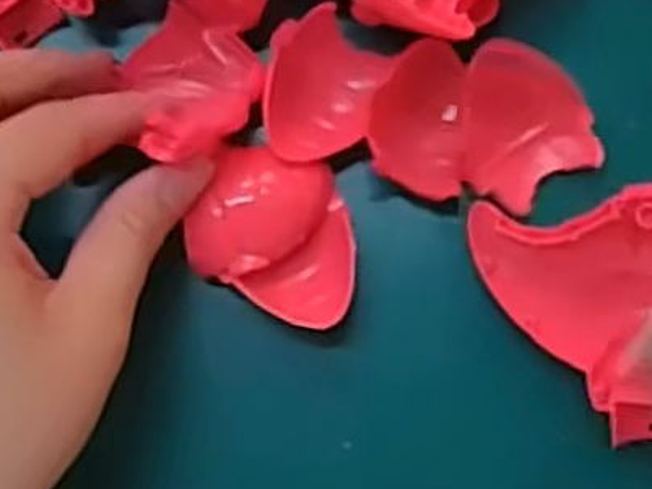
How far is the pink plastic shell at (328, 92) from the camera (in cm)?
31.7
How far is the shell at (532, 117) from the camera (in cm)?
30.9
